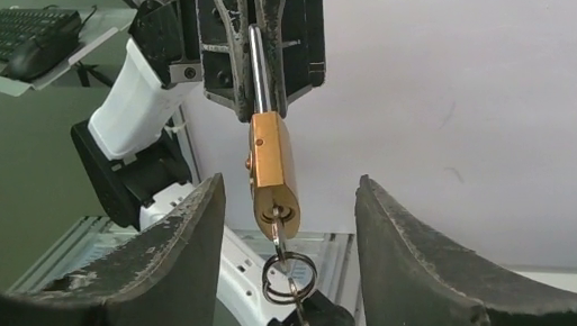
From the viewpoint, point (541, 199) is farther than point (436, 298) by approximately 0.625m.
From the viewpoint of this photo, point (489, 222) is 0.729m away.
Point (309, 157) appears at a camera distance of 0.756m.
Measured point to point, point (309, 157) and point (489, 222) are 0.288m apart.
